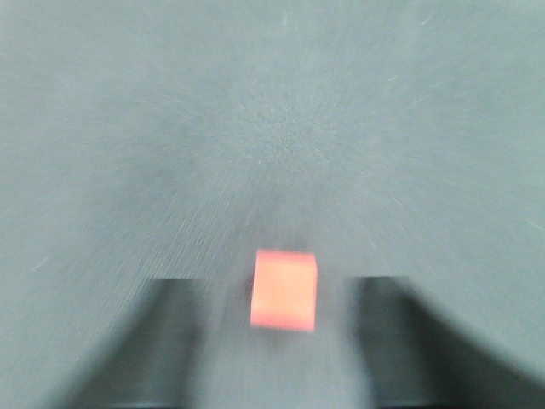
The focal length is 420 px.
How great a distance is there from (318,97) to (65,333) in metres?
0.24

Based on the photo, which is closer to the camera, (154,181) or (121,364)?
(121,364)

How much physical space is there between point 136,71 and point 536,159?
309mm

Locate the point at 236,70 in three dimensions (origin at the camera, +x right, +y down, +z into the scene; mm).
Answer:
(-29, -96, 337)

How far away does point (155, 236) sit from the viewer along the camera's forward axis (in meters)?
0.29

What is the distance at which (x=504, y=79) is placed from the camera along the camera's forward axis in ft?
1.08

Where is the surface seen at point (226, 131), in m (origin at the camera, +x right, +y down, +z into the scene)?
(-0.035, -0.044, 0.316)

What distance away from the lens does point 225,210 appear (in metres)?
0.29

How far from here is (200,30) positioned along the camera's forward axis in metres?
0.35

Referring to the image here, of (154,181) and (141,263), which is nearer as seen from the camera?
(141,263)

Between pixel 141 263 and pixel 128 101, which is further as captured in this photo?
pixel 128 101

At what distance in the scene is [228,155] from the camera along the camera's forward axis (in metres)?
0.31

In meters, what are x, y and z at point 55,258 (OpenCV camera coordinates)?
(-0.144, 0.045, 0.281)

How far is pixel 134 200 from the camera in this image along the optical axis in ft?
0.97

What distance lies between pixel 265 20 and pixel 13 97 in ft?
0.69

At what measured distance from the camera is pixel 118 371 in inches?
3.13

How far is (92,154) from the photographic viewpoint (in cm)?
31.0

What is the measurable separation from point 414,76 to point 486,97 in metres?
0.06

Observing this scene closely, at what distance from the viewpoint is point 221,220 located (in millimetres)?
290

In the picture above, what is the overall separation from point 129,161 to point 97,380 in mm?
248

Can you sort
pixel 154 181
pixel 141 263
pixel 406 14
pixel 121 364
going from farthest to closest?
pixel 406 14, pixel 154 181, pixel 141 263, pixel 121 364

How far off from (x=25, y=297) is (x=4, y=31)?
22.7 cm

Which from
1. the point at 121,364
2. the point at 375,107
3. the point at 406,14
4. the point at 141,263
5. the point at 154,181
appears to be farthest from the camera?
the point at 406,14
